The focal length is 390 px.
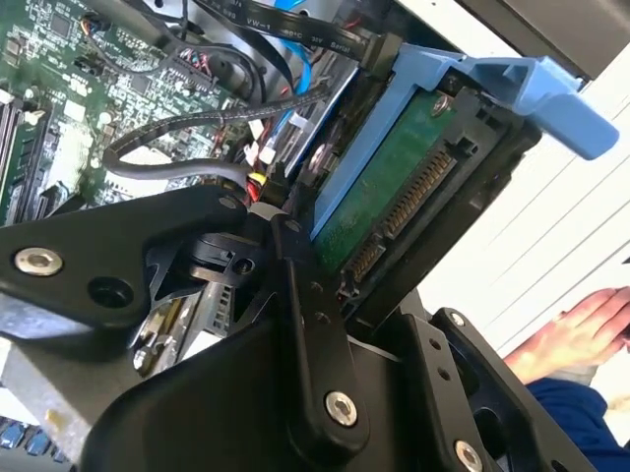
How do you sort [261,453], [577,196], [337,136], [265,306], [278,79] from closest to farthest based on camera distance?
[261,453]
[265,306]
[337,136]
[278,79]
[577,196]

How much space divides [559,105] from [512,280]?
1.216 feet

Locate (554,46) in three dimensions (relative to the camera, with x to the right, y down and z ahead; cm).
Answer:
(8.3, -6.5, 13.3)

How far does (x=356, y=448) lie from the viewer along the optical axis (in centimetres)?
6.1

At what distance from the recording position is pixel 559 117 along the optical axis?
0.078m

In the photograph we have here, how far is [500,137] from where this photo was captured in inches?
3.39

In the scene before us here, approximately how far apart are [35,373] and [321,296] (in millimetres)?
55

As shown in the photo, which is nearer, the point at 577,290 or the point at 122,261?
the point at 122,261

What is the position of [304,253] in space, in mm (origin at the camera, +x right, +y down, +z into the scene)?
(-2, 5, 106)

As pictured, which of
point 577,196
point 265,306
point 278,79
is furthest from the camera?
point 577,196

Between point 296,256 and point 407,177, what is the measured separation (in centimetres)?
3.5

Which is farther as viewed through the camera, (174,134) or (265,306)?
(174,134)

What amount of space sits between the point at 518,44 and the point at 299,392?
5.36 inches

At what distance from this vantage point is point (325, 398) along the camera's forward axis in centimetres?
6.6

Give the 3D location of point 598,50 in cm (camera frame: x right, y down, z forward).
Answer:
(9.9, -6.4, 13.4)

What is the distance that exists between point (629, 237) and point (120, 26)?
18.85 inches

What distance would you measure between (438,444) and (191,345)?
185mm

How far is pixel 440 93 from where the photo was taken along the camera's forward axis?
10.2cm

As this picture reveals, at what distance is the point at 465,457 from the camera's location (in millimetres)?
71

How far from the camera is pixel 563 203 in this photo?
35.5 centimetres

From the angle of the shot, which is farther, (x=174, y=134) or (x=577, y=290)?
(x=577, y=290)

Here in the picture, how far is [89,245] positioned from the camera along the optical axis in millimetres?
73

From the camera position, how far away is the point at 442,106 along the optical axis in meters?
0.099
